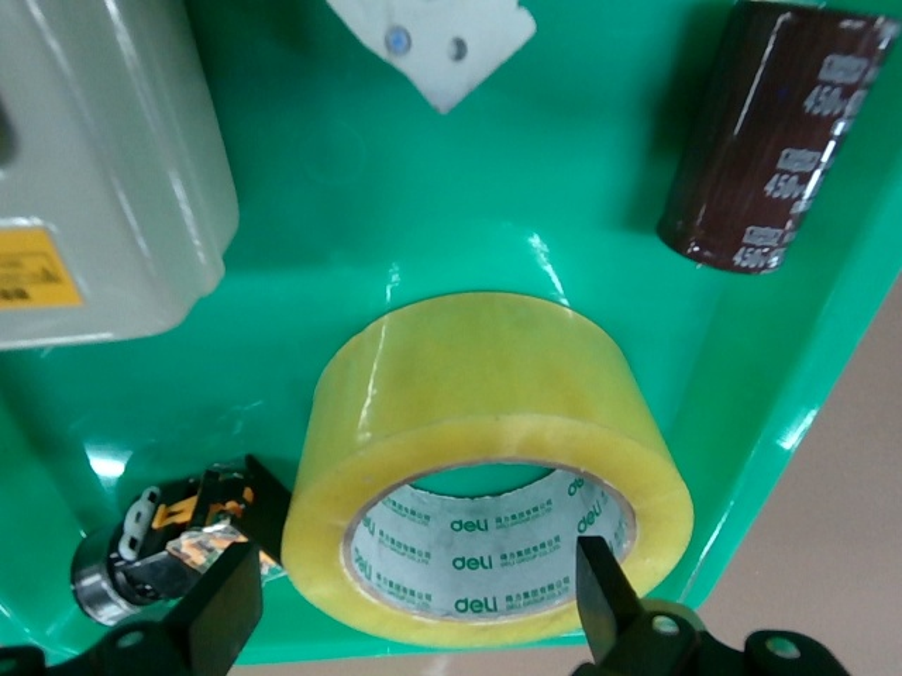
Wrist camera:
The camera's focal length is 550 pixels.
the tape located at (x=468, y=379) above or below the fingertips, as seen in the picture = above
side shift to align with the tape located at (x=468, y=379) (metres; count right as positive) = 0.013
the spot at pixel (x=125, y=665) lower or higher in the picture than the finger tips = lower
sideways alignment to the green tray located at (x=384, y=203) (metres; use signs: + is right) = -0.007
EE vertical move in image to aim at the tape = up
